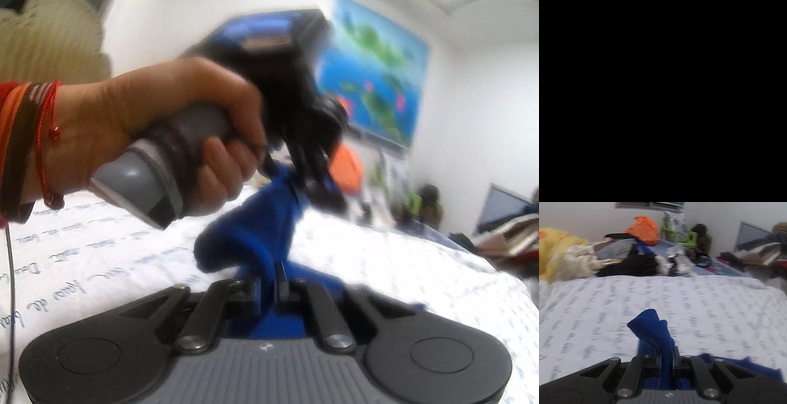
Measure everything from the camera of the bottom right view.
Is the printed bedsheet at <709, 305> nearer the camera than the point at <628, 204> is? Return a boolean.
true
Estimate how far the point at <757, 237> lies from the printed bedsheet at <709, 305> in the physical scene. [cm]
195.5 cm
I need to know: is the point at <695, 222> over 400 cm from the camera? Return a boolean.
false
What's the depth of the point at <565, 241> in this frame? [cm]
59.7 cm
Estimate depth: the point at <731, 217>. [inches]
78.7 in
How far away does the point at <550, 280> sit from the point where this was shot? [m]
0.518 m
